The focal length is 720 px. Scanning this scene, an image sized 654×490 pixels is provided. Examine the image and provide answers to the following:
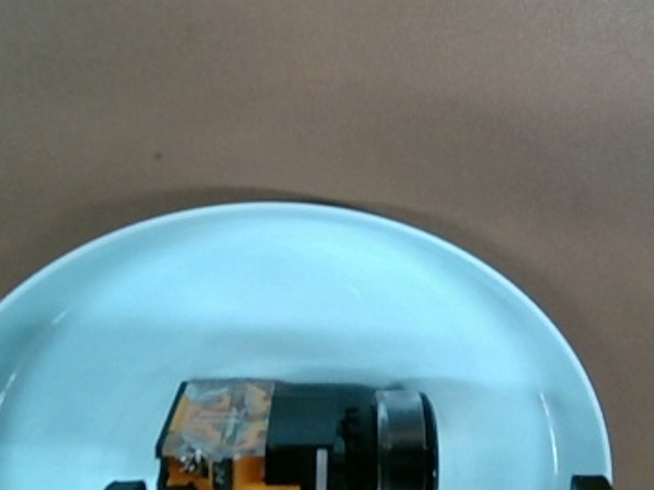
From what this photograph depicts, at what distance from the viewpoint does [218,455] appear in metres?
0.170

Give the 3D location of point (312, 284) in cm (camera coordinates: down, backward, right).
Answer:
(1.1, -19.3, -0.4)

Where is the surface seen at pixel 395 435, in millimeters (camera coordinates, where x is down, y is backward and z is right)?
(47, -176, 17)

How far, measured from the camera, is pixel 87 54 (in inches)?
6.96

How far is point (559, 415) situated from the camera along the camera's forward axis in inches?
7.92

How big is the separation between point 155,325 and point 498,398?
0.098 meters

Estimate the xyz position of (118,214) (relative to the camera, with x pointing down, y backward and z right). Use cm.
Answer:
(-0.8, -18.9, -5.3)

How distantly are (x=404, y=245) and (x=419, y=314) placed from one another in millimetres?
23

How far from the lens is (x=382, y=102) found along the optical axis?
0.592ft

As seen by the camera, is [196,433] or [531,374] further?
[531,374]

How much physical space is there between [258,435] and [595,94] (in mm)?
121

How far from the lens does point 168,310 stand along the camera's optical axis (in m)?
0.196

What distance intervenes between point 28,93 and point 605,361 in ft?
0.562

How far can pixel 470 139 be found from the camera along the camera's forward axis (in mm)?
183

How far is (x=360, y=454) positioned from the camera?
6.85 inches

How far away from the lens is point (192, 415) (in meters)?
0.185

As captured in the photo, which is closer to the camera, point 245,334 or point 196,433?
point 196,433

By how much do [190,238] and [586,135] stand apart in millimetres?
106

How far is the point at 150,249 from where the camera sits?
184 mm

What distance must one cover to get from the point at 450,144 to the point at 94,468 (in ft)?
0.440
